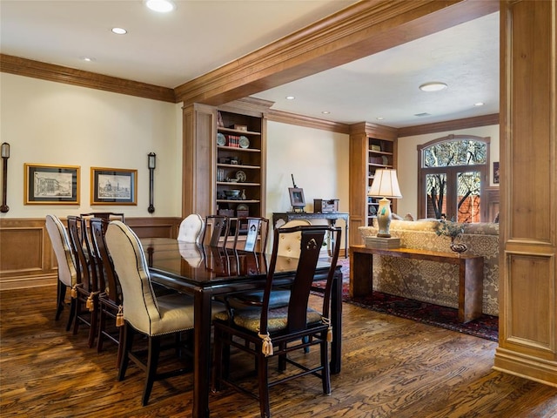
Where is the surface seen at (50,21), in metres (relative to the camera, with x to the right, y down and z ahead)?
(-2.21, -1.82, 3.92)

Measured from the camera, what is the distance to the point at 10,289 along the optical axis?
496 cm

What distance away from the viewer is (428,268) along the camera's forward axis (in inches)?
181

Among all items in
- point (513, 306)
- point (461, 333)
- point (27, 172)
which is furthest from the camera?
point (27, 172)

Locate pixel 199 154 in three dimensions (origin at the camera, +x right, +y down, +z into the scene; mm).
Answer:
(-1159, -800, 5941)

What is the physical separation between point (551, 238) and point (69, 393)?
3.04 m

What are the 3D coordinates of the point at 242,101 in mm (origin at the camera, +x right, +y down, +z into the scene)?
(-580, -1727, 6488)

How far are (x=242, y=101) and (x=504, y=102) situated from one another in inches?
175

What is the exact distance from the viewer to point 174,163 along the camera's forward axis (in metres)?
6.20

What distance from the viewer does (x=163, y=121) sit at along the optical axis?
6098 mm

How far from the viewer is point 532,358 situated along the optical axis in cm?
260

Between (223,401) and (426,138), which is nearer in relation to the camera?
(223,401)

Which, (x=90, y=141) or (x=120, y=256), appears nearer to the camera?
(x=120, y=256)

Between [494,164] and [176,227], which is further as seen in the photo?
[494,164]

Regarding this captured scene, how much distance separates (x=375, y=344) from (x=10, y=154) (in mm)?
4692

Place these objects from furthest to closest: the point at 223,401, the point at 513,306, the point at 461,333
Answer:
1. the point at 461,333
2. the point at 513,306
3. the point at 223,401

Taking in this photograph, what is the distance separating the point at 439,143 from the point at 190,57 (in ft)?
18.6

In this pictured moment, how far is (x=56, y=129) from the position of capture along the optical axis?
5.20 meters

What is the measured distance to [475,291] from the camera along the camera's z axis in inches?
155

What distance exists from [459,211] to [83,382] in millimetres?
7571

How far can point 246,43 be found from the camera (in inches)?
172

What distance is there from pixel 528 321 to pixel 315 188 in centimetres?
570

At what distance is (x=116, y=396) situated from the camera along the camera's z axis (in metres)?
2.29
